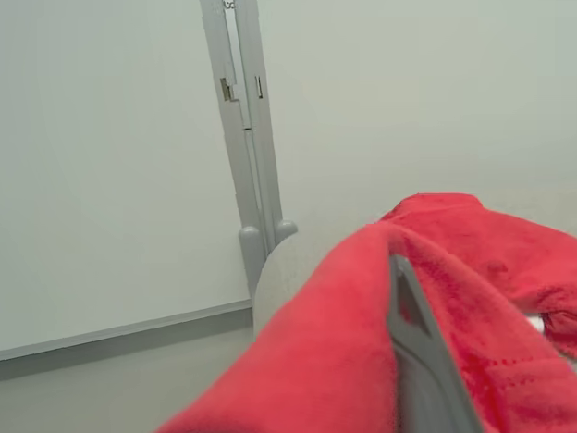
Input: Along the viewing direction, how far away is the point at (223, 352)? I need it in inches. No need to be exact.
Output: roughly 34 inches
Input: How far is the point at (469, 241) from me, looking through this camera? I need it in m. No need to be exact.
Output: roughly 0.32 meters
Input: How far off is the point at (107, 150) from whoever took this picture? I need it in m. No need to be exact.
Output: roughly 0.79 meters
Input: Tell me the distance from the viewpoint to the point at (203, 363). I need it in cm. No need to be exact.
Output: roughly 84 centimeters
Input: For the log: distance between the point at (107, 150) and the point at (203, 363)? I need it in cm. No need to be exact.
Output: roughly 40 centimeters
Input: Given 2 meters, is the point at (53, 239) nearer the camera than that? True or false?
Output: true
